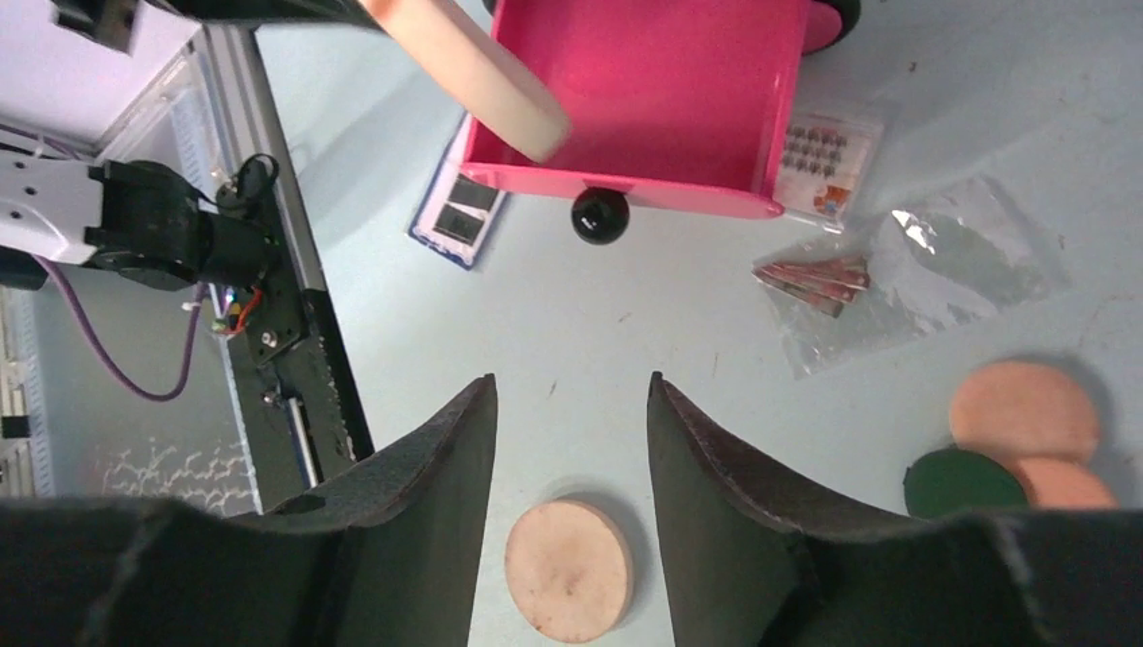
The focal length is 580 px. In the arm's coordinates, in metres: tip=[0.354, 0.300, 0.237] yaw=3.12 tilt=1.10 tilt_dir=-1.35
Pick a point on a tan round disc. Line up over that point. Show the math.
Tan round disc: at (569, 556)
Where the gripper would land: (732, 403)
Gap right in the image ≈ -0.104 m
Gap up in the image ≈ -0.095 m
Image right, in the arm's axes = (cos(yaw), sin(yaw)) = (cos(3.12), sin(3.12)) = (-1.000, 0.022)
Image up, in the arm's axes = (-sin(yaw), cos(yaw)) = (-0.022, -1.000)
Move = gap right * image right + gap up * image up = -0.104 * (-1.000, 0.022) + (-0.095) * (-0.022, -1.000) = (0.106, 0.093) m
Target = tip + move = (0.354, 0.300) + (0.106, 0.093) = (0.460, 0.393) m
Distance to move = sqrt(0.106^2 + 0.093^2) = 0.141 m
Lined up already (within 0.02 m)? 0.141 >= 0.02, so no
